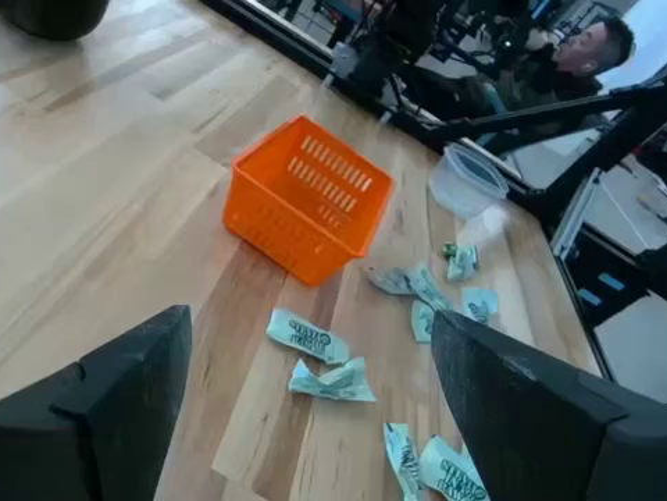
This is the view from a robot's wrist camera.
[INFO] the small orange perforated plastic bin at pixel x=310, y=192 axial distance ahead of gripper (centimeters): 34
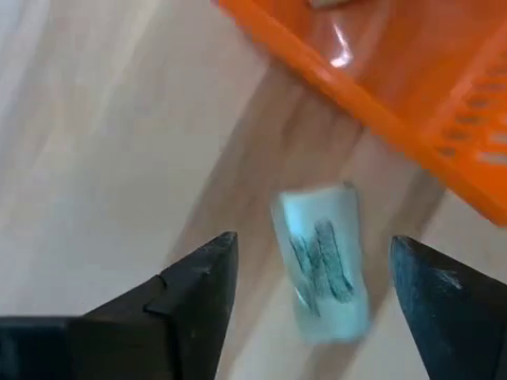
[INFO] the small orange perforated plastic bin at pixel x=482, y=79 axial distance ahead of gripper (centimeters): 4
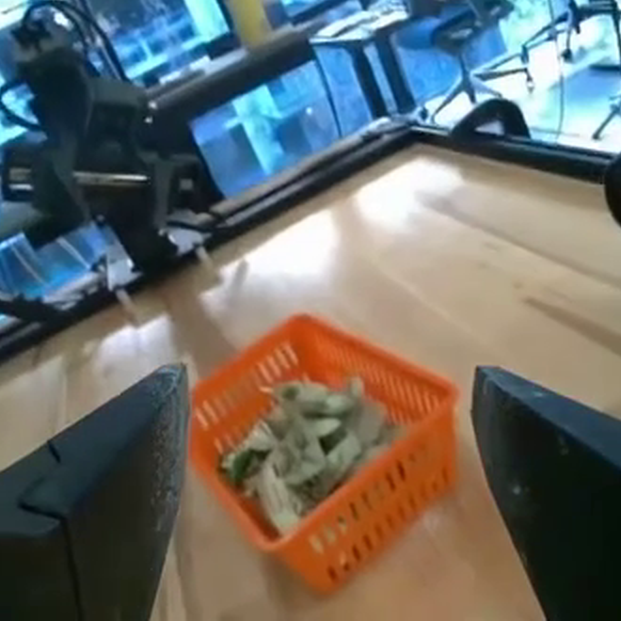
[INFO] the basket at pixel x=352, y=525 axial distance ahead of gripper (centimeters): 12
